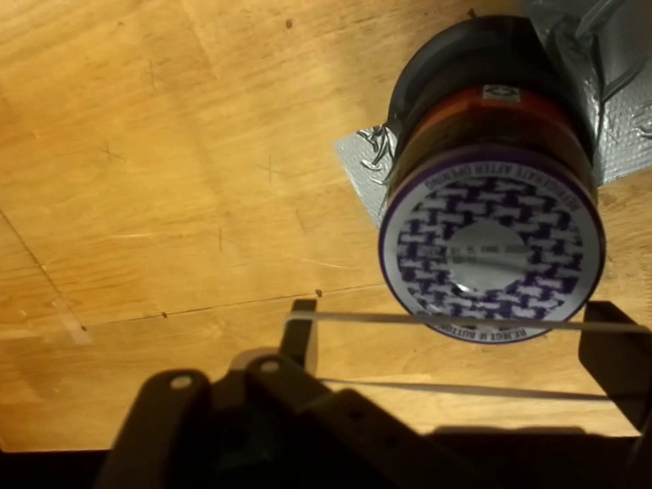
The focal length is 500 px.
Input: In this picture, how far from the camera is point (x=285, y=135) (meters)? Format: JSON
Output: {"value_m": 0.296}
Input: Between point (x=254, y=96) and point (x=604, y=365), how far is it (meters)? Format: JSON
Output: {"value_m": 0.227}
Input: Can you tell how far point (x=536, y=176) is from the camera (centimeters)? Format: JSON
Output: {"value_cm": 13.1}
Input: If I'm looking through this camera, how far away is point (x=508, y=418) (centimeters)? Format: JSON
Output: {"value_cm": 36.2}
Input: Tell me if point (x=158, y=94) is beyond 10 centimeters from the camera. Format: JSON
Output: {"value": true}
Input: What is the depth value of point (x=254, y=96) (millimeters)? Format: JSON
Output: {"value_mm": 290}
